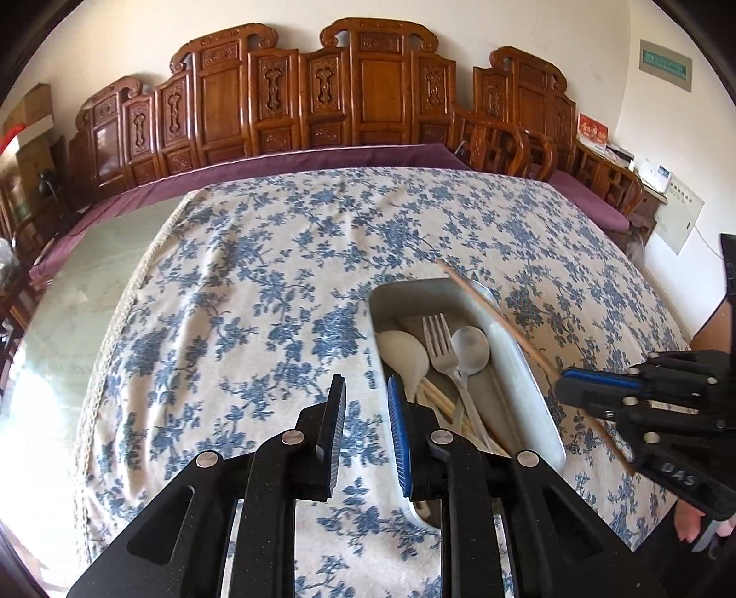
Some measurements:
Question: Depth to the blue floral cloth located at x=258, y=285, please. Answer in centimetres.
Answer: 33.1 centimetres from the camera.

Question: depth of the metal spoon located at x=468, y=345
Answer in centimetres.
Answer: I'd say 26.1 centimetres.

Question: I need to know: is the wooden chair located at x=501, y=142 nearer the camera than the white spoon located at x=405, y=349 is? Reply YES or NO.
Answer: NO

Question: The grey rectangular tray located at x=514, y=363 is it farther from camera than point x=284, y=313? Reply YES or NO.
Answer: NO

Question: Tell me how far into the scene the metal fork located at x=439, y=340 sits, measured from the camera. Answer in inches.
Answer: About 10.4 inches from the camera.

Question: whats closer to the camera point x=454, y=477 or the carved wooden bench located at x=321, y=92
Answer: Point x=454, y=477 sits closer.

